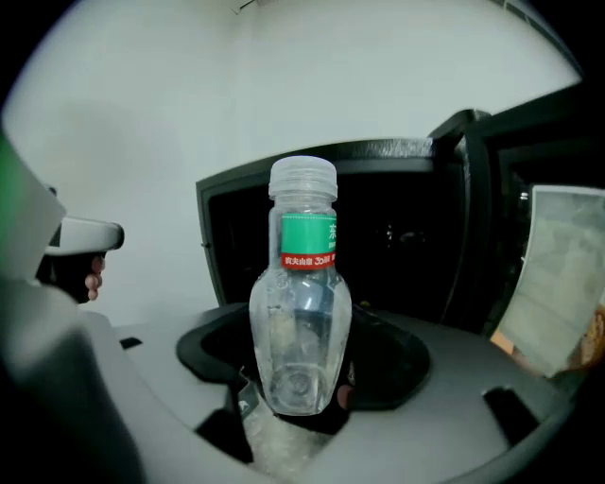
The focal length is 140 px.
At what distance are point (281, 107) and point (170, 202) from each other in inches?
21.80

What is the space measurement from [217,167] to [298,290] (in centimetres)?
69.2

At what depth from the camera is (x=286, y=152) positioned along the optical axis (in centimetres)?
14.1

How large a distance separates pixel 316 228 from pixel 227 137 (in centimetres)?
69.1

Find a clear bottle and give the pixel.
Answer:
(302, 313)

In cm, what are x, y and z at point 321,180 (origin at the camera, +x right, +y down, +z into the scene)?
(1.0, -3.0, 7.2)

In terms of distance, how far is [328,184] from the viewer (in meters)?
0.073

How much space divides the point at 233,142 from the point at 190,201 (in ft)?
0.983

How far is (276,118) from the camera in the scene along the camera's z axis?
0.464 metres

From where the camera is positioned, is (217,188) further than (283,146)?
No

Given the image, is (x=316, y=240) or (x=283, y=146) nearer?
(x=316, y=240)

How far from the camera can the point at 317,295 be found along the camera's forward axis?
0.069 m

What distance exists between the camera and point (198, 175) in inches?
19.42

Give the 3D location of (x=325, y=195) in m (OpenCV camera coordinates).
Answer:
(0.012, -0.022, 0.073)

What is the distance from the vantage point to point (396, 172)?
4.33 inches

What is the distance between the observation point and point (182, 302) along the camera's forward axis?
1.412ft

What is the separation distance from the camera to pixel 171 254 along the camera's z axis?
0.409 m

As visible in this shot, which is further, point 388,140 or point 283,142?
point 283,142
